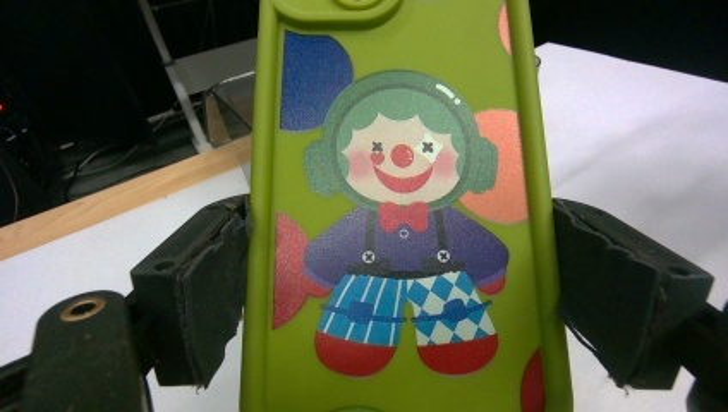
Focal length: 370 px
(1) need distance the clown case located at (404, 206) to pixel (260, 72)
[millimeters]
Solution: They're about 49 mm apart.
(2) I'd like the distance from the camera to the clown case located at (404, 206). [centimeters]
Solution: About 8.8 cm from the camera.
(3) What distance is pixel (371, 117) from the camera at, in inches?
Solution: Depth: 3.6 in.
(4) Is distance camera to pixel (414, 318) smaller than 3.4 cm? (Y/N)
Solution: N.
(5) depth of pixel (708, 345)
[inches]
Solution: Close to 2.2 in.
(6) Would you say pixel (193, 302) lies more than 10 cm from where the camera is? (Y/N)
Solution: N.
